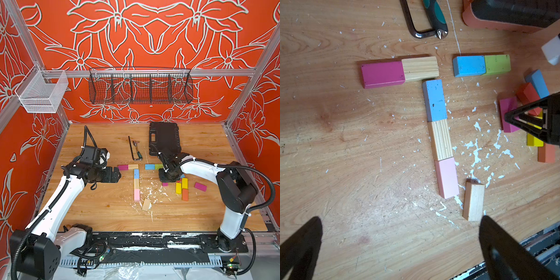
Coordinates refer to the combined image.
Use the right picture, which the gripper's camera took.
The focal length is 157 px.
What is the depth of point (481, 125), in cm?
29.4
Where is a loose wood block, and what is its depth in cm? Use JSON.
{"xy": [473, 201], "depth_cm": 27.2}
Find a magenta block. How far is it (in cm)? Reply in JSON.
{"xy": [383, 74], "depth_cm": 22.2}
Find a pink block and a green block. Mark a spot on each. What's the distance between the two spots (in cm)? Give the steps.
Pink block: pixel (447, 177), depth: about 25.5 cm
Green block: pixel (497, 63), depth: about 28.8 cm
Gap in the image plane: about 21.2 cm
Depth gap = 28.8 - 25.5 = 3.3 cm
Distance = sqrt(gap in the image plane^2 + depth gap^2) = sqrt(21.2^2 + 3.3^2) = 21.5 cm
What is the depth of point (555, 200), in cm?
35.7
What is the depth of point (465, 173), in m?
0.283
